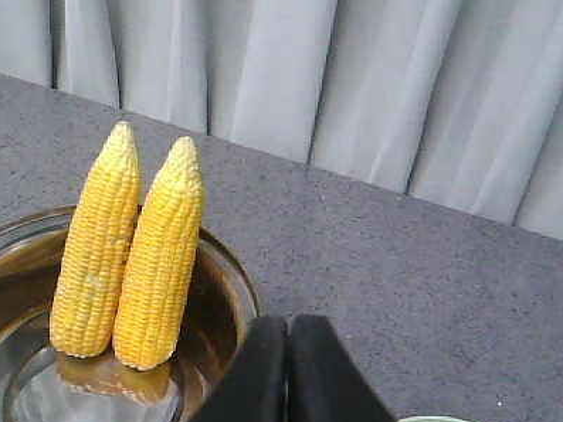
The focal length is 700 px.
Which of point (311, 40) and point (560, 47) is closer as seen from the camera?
point (560, 47)

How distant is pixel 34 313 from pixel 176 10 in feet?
1.16

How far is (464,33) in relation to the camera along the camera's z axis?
686 mm

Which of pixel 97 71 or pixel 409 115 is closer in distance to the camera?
pixel 409 115

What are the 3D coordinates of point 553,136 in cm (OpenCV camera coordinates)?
(28.0, -7.7, 72.2)

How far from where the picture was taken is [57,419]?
51.7cm

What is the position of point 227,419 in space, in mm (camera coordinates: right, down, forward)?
(-6, 24, 81)

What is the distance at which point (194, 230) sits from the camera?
1.699 feet

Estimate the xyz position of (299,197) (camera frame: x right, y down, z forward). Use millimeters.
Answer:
(20, -15, 789)

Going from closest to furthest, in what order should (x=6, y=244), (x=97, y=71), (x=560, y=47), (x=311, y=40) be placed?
(x=6, y=244) → (x=560, y=47) → (x=311, y=40) → (x=97, y=71)

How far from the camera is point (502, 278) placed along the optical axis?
2.394 ft

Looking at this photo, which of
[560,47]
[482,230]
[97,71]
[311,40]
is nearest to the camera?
[560,47]

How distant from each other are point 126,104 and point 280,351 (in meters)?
0.81

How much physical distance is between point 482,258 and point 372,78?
22.8cm

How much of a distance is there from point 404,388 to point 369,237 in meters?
0.18

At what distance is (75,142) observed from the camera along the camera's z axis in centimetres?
81.3

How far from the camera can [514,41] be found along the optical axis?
685mm

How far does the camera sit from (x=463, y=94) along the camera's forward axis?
73.5 cm

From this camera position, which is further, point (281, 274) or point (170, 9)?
point (170, 9)

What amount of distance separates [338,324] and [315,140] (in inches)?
9.86

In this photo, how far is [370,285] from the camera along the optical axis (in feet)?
2.31

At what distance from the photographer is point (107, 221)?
0.51 m

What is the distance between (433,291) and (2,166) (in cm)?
47.7
